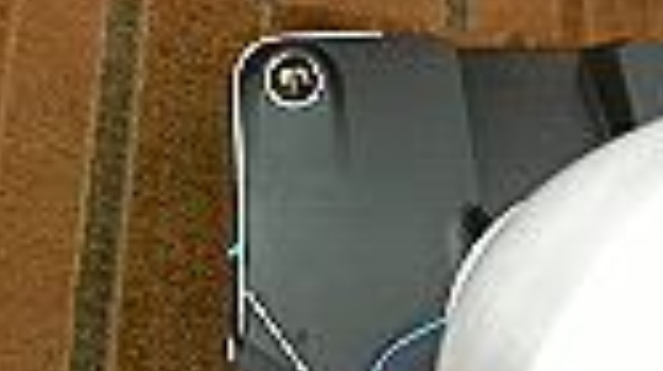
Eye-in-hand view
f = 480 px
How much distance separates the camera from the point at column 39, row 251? approximately 66.1 centimetres
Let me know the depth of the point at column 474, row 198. approximately 45.7 centimetres
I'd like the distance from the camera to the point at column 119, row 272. approximately 67.0 centimetres
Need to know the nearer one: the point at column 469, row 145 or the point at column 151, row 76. the point at column 469, row 145
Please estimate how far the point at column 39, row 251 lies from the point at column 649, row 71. approximately 79.6 centimetres
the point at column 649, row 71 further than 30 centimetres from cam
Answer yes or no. yes
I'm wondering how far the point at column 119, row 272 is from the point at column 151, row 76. approximately 28.2 centimetres
